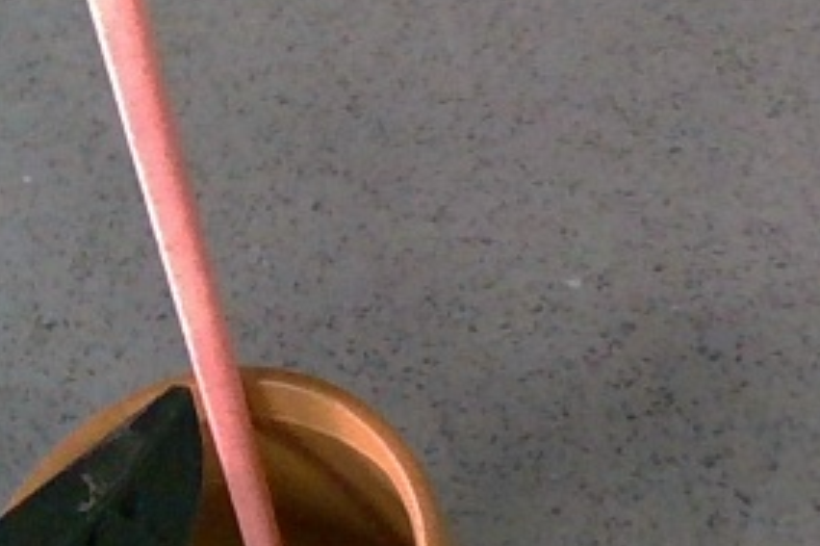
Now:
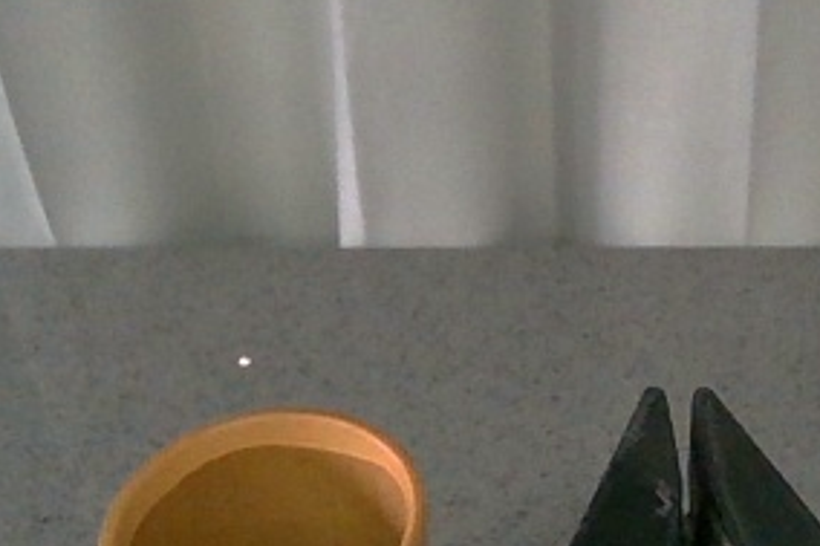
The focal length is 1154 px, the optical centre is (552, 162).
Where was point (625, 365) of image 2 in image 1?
[769, 98]
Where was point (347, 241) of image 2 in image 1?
out of view
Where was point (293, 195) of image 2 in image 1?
out of view
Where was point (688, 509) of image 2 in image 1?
on the gripper
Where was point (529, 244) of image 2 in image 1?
out of view
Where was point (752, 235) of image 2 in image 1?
out of view
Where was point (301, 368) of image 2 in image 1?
[350, 105]
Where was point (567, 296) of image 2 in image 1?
out of view
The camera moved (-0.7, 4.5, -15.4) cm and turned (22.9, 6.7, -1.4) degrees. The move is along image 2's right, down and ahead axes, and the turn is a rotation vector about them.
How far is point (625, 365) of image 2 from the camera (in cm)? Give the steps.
Same point in image 1: (769, 98)
Lens distortion: small
With the camera's turn undone = (769, 98) rotated by (-22.9, -6.7, 1.4) degrees = (634, 578)
Shift in y = 578 - 365 = 213 px
Pixels from centre = 578 - 162 = 416 px
Depth = (focal length · move down - pixels from centre · move ahead) / shift = (1154 · 4.5 - 416 · (-15.4)) / 213 = (5193 - (-6406.4)) / 213 = 11599.4 / 213 = 54.5 cm
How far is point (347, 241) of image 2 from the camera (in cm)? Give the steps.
Same point in image 1: out of view, so can't triangulate
Estimated depth ≈ 63.9 cm
